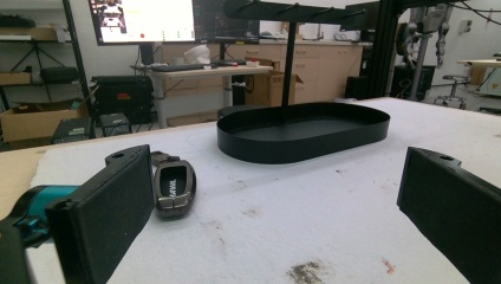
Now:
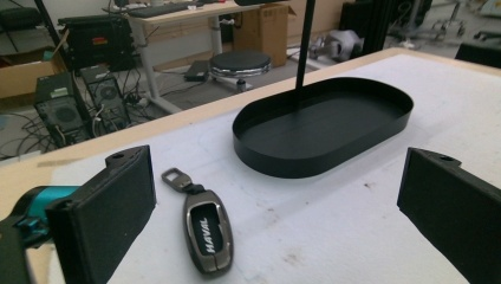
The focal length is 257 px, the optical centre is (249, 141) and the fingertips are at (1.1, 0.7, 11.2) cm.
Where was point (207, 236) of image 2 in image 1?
[172, 189]
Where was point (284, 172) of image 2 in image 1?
[259, 156]
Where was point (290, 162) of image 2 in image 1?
[266, 144]
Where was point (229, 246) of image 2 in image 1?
[190, 194]
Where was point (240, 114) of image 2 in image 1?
[227, 117]
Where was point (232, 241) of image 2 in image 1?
[194, 194]
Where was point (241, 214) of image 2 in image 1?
[211, 183]
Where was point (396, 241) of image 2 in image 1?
[359, 207]
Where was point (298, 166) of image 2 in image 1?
[273, 149]
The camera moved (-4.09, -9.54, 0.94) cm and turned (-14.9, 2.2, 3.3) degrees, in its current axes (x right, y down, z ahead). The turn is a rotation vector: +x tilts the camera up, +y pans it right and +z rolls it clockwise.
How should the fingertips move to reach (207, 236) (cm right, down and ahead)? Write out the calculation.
Same point in image 1: (172, 189)
Lens distortion: small
Without the rotation = (172, 189) rotated by (14.9, -2.2, -3.3) degrees = (163, 126)
Parallax in y = 126 - 236 = -110 px
Pixels from centre = 126 - 141 = -15 px
Depth = (focal length * move down - pixels from centre * move ahead) / parallax = (257 * (-9.54) - (-15) * 0.94) / (-110) = (-2451.78 - (-14.1)) / (-110) = -2437.68 / (-110) = 22.2 cm
Right of the camera = (x - centre x) * depth / focal length = (207 - 249) * 22.2 / 257 = -3.6 cm
Down from the camera = (y - centre y) * depth / focal length = (236 - 141) * 22.2 / 257 = 8.2 cm
Offset = (right, down, depth) - fingertips = (-3.6, 8.2, 22.2) - (1.1, 0.7, 11.2) = (-4.7, 7.5, 11.0) cm
Between the fingers? no
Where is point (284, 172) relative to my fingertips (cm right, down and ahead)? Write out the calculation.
Same point in image 1: (259, 156)
Lens distortion: small
Without the rotation = (259, 156) rotated by (14.9, -2.2, -3.3) degrees = (248, 88)
Parallax in y = 88 - 172 = -84 px
Pixels from centre = 88 - 141 = -53 px
Depth = (focal length * move down - pixels from centre * move ahead) / parallax = (257 * (-9.54) - (-53) * 0.94) / (-84) = (-2451.78 - (-49.82)) / (-84) = -2401.96 / (-84) = 28.6 cm
Right of the camera = (x - centre x) * depth / focal length = (284 - 249) * 28.6 / 257 = 3.9 cm
Down from the camera = (y - centre y) * depth / focal length = (172 - 141) * 28.6 / 257 = 3.4 cm
Offset = (right, down, depth) - fingertips = (3.9, 3.4, 28.6) - (1.1, 0.7, 11.2) = (2.8, 2.7, 17.4) cm
Between the fingers? no
